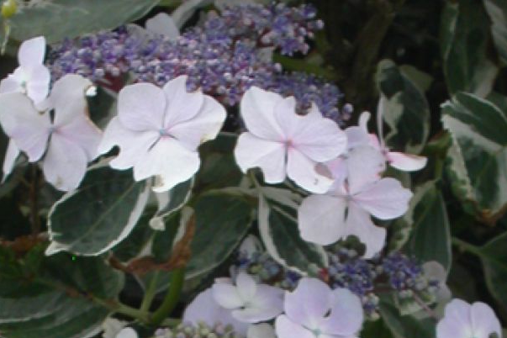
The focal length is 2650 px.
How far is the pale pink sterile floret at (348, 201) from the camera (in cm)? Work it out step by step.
Edges: (380, 153), (302, 239)
True span: about 3.8 cm
Span in the image = sqrt((380 - 302)^2 + (239 - 153)^2) = 116 px
Depth = focal length * true span / span in the image = 2650 * 3.8 / 116 = 86.8 cm
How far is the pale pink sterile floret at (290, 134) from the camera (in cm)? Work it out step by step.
Edges: (240, 115), (347, 147)
True span: about 3.5 cm
Span in the image = sqrt((347 - 240)^2 + (147 - 115)^2) = 112 px
Depth = focal length * true span / span in the image = 2650 * 3.5 / 112 = 82.8 cm
